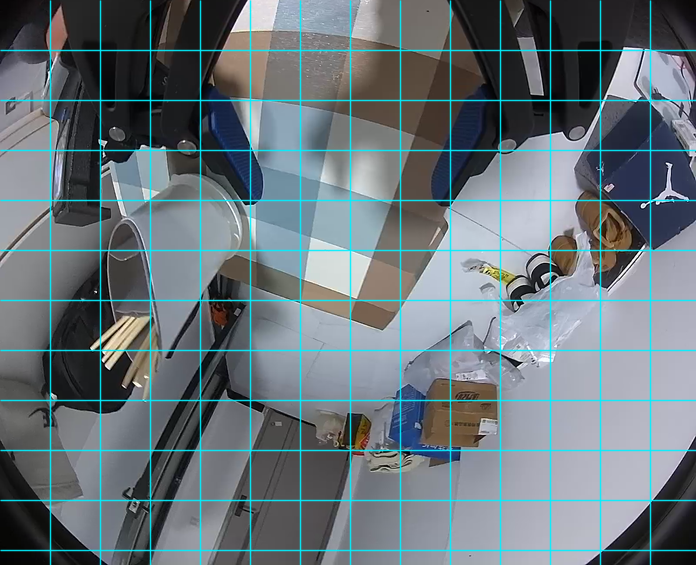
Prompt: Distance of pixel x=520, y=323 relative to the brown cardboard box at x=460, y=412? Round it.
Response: Approximately 40cm

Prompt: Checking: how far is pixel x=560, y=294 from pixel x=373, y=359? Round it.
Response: Approximately 82cm

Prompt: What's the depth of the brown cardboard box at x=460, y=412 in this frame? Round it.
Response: Approximately 79cm

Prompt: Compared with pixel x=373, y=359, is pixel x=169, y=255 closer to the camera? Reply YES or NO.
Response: YES

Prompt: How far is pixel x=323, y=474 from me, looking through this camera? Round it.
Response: Approximately 181cm

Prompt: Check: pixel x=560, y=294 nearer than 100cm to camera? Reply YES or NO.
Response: YES

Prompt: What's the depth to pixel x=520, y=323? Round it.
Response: Approximately 62cm

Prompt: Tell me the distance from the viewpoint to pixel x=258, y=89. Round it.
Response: Approximately 17cm

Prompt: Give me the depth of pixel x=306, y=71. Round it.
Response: Approximately 16cm

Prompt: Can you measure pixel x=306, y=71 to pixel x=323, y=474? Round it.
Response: Approximately 254cm

